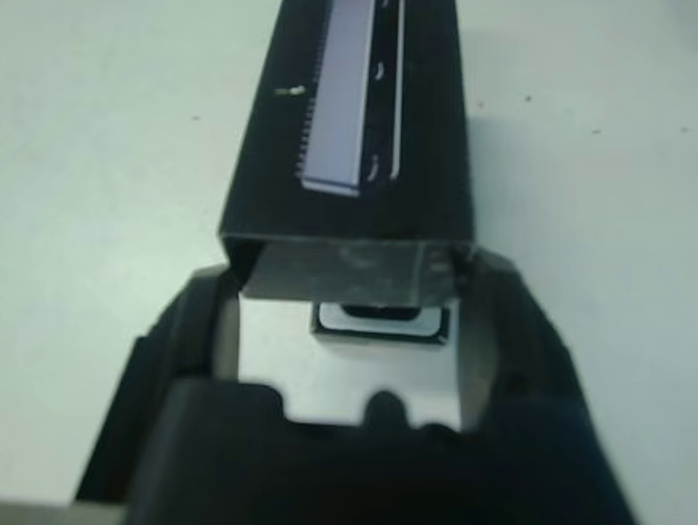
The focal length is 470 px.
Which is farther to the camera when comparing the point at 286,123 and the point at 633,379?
the point at 633,379

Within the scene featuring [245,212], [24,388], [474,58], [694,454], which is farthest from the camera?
[474,58]

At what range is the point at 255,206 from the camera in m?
0.102

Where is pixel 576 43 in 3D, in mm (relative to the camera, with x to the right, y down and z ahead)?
(102, -97, 219)

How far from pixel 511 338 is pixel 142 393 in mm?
59

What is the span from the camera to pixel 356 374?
0.176 metres

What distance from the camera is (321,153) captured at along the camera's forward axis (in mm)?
109

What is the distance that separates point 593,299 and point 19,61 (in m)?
0.284

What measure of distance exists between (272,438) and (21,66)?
0.865ft

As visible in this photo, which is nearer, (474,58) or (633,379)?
(633,379)

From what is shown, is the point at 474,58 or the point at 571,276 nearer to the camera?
the point at 571,276

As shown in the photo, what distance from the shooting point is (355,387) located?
0.574 ft

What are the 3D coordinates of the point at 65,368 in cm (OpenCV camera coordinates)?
(-11.4, 4.2, 18.5)

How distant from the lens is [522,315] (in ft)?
0.267

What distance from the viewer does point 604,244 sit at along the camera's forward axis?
188 millimetres

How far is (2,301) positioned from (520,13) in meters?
0.262

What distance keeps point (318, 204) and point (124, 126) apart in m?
0.160

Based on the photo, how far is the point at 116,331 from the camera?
188 mm

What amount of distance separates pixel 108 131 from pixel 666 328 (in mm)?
248

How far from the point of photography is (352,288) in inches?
4.32

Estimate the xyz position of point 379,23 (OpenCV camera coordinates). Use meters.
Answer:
(0.008, -0.066, 0.136)

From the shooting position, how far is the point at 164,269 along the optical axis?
0.196 metres

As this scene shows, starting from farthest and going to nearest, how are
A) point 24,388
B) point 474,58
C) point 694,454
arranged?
point 474,58 → point 24,388 → point 694,454
